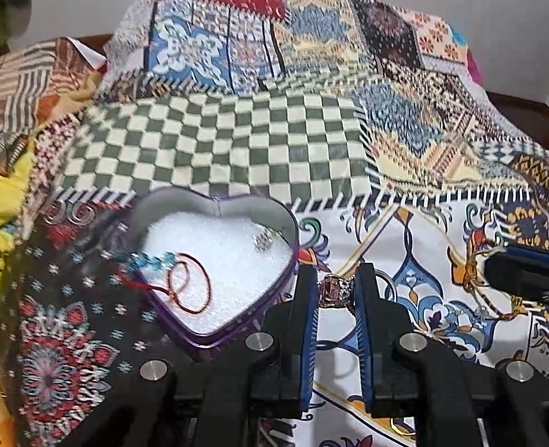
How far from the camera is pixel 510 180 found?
265 mm

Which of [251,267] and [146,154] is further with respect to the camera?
[146,154]

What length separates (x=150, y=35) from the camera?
0.433m

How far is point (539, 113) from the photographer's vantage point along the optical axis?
1.709 m

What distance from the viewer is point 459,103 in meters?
0.556

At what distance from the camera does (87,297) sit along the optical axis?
19.1cm

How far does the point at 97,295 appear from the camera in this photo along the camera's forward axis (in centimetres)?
19.3

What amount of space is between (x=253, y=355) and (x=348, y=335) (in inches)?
4.88

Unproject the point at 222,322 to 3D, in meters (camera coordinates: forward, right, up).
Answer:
(0.164, -0.027, -0.048)

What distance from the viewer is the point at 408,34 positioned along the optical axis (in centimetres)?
61.3

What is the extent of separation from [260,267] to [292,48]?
1.454 feet

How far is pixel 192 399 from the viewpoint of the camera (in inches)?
2.74

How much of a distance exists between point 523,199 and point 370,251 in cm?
16.6

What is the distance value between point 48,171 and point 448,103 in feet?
2.059

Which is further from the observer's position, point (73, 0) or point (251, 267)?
point (73, 0)

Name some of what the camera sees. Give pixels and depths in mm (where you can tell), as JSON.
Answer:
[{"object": "patchwork bedspread", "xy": [394, 140], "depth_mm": 281}, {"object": "purple heart-shaped tin", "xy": [216, 262], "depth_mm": 194}, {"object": "red cord bracelet", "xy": [190, 285]}, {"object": "chunky ring", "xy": [336, 290]}]

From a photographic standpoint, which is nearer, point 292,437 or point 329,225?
point 292,437

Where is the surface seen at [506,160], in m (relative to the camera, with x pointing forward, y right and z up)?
(0.334, 0.268, 0.069)
